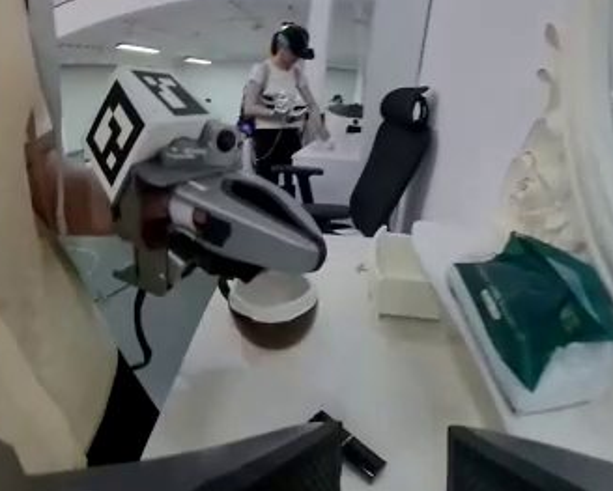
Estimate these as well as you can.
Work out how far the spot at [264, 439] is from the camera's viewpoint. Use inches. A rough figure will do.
3 inches

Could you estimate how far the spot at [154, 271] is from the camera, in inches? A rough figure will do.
9 inches

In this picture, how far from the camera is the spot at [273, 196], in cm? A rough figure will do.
23 centimeters

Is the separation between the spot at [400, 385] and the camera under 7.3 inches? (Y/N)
N

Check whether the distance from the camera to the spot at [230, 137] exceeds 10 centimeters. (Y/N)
Y

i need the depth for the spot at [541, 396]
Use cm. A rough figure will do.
12 centimeters

